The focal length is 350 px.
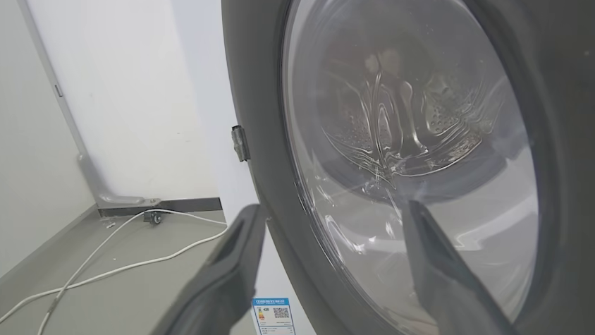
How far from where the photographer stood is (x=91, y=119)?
119.9 cm

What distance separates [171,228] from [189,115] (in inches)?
14.89

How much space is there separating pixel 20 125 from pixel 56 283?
0.441 metres

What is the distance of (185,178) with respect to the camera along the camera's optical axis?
4.065ft

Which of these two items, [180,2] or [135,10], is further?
[135,10]

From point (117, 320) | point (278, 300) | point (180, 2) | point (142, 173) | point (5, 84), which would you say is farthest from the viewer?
point (142, 173)

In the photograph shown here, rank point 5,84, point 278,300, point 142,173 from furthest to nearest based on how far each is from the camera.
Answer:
point 142,173 > point 5,84 > point 278,300

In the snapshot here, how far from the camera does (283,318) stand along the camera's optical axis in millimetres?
637

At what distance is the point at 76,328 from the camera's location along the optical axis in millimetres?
854

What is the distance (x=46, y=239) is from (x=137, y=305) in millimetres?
407

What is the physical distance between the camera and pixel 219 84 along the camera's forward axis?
1.549ft

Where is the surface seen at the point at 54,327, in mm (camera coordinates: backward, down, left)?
(-864, 379, 572)

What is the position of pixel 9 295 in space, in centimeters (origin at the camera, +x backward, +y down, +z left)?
(-96.7, 33.6, 74.8)

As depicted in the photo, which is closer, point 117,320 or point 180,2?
point 180,2

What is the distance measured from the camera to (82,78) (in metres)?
1.145

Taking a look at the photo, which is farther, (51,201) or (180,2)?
(51,201)

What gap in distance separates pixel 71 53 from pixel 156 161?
0.384 m

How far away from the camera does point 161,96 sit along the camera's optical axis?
3.713 ft

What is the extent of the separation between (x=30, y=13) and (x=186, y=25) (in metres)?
0.919

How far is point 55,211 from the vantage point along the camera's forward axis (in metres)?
1.124

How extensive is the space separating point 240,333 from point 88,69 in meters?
0.900

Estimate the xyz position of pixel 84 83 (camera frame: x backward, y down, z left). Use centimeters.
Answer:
(-115.1, -25.1, 63.7)

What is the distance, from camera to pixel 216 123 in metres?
0.496
